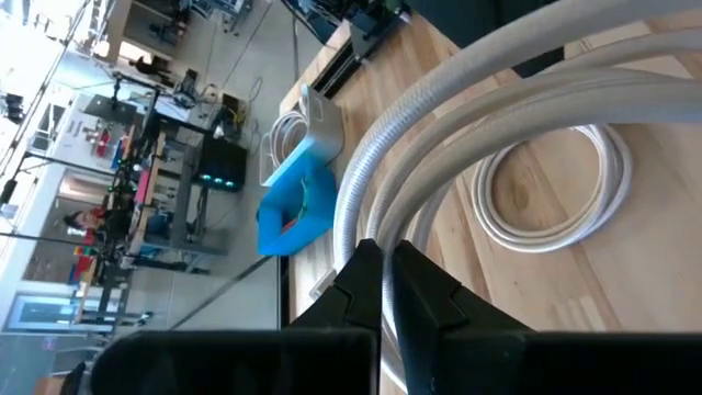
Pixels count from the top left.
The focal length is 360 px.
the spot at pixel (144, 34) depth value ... 195in.
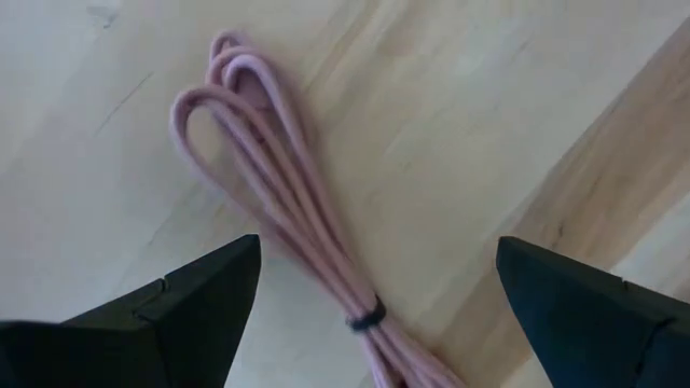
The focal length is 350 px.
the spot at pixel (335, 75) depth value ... 4in.
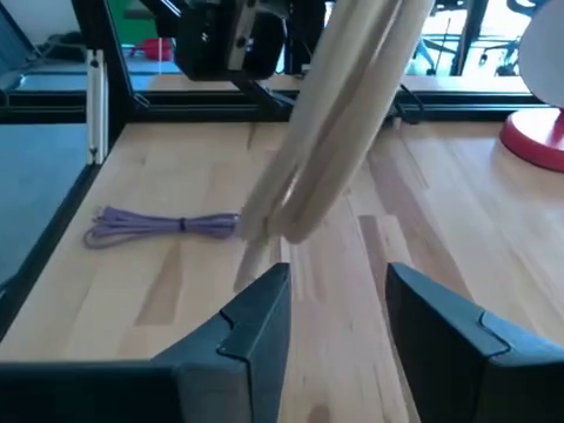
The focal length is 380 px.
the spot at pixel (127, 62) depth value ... 22in.
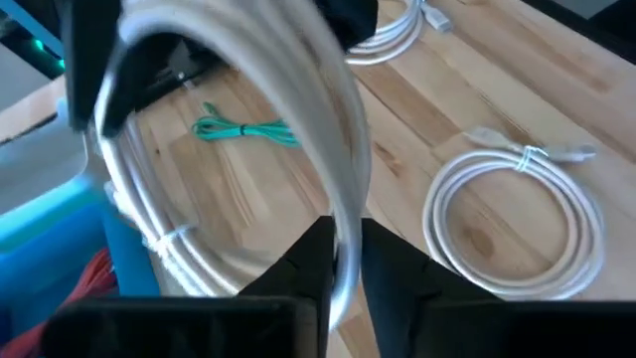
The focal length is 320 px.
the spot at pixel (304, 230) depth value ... 13in.
